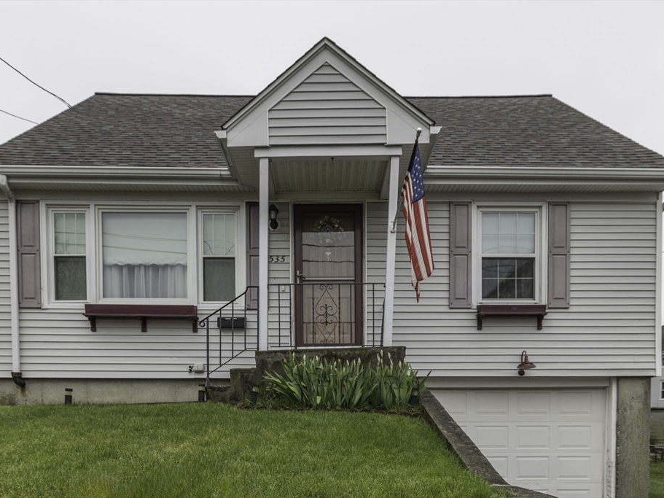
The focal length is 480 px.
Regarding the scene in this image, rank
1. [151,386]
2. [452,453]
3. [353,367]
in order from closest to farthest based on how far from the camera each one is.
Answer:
[452,453] → [353,367] → [151,386]

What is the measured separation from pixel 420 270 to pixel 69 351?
16.7ft

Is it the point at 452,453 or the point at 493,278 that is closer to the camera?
the point at 452,453

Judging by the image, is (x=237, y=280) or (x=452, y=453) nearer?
(x=452, y=453)

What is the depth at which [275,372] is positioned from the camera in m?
5.57

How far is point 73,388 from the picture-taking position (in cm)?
680

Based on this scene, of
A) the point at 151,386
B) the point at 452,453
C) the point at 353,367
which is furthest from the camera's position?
the point at 151,386

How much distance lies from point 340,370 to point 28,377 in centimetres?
462

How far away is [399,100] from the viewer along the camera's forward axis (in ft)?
18.3

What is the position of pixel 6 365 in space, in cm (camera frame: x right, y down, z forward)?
(-460, 165, 670)

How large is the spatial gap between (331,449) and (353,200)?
3.88 m

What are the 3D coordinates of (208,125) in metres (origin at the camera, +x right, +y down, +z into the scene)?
(-2.17, -2.17, 8.42)

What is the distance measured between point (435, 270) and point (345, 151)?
2367 millimetres

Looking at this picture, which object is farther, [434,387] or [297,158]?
[434,387]

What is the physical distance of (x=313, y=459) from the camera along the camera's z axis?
3.75m

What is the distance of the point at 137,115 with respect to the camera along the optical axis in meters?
8.70

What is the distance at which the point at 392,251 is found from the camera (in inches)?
229

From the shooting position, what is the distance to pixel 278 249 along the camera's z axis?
7013 millimetres

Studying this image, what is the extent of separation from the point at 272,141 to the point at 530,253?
161 inches

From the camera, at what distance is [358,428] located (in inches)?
176

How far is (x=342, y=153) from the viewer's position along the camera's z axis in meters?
5.70

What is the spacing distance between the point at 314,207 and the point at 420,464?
4.22 meters

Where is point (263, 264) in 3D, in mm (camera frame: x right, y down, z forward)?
(-839, 186, 5852)
